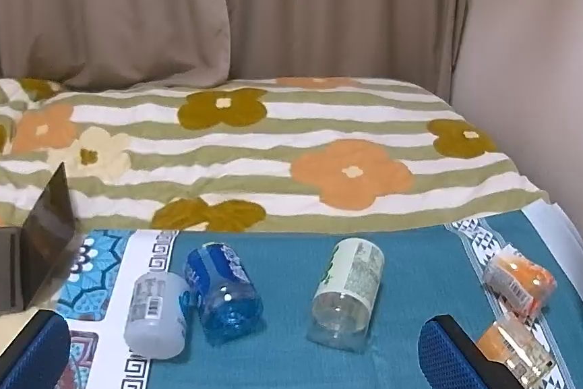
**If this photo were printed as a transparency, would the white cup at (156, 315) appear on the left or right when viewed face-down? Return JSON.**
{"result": "right"}

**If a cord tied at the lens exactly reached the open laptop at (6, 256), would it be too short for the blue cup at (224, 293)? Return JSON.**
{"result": "no"}

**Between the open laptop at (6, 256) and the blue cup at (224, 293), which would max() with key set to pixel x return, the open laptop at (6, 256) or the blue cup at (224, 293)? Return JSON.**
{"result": "the blue cup"}

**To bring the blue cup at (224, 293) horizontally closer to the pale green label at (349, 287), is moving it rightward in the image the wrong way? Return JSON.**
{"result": "no"}

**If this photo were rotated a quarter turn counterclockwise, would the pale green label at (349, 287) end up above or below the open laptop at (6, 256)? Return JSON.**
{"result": "above"}

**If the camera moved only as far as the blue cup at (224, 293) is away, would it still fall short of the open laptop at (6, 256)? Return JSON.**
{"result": "yes"}

